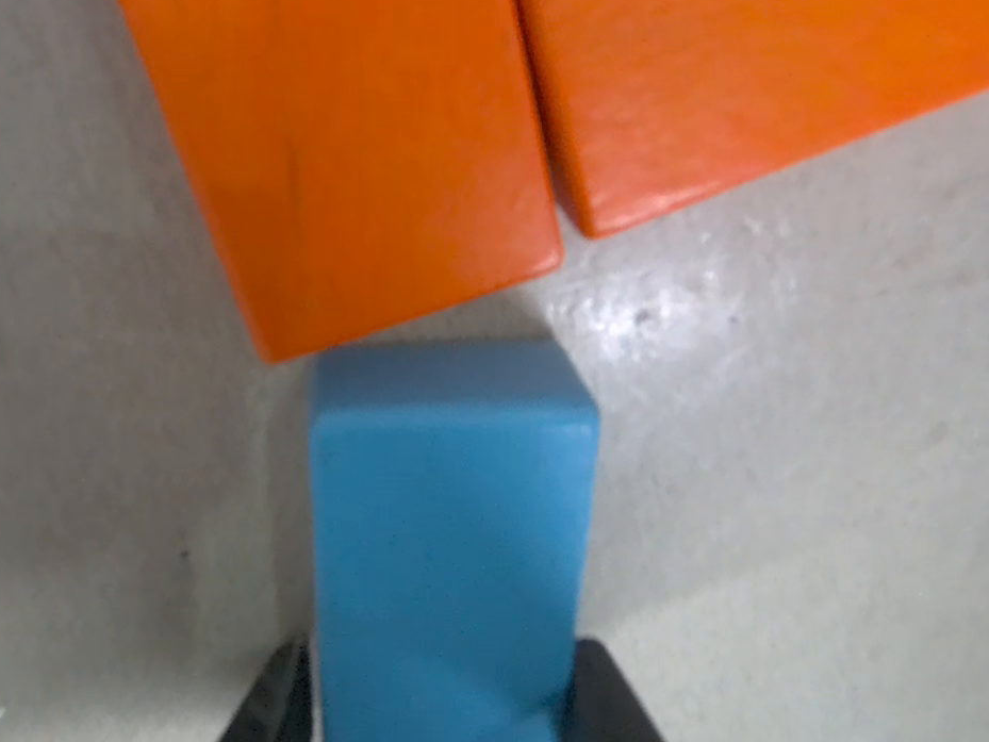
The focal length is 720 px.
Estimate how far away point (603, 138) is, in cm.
6.6
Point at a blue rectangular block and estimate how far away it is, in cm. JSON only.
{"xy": [452, 439], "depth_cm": 7.2}
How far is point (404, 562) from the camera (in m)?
0.077
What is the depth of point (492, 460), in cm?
7.3
